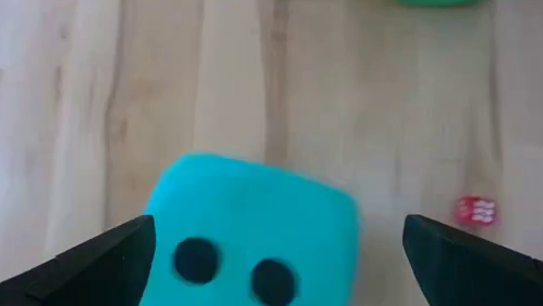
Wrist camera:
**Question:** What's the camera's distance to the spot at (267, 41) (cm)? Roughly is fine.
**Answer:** 22 cm

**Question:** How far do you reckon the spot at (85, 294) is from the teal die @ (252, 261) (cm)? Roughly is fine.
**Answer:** 6 cm

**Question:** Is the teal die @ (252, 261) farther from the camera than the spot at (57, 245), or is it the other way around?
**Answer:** the spot at (57, 245)

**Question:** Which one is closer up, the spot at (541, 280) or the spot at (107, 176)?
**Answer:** the spot at (541, 280)

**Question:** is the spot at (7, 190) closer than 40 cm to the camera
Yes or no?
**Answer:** yes

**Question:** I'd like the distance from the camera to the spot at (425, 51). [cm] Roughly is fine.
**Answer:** 22 cm

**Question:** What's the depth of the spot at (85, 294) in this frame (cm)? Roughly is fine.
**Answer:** 7 cm

